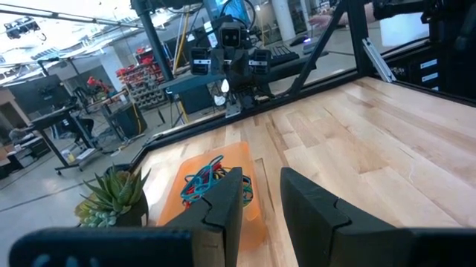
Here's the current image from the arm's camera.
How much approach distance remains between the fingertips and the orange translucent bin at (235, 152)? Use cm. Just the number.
26.7
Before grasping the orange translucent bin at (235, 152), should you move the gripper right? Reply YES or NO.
NO.
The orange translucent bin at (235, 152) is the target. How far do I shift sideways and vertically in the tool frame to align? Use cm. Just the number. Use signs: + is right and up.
(-1.9, -10.6)
